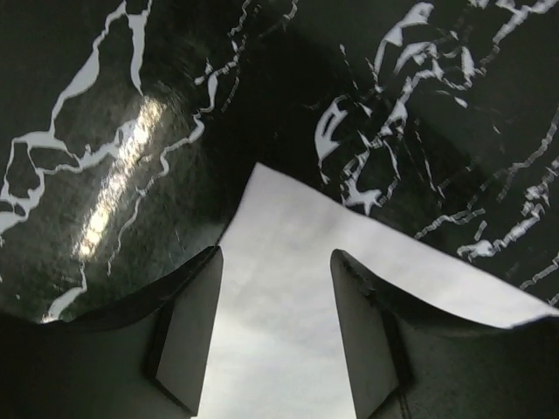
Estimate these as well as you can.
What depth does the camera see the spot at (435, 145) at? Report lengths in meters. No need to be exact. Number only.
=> 0.17
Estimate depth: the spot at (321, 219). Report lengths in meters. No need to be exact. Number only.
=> 0.17
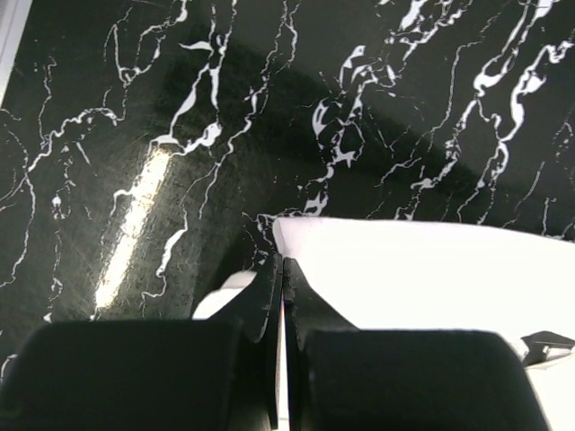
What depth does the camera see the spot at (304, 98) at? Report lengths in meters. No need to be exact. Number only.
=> 0.28
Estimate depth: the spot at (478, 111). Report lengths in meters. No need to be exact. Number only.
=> 0.31
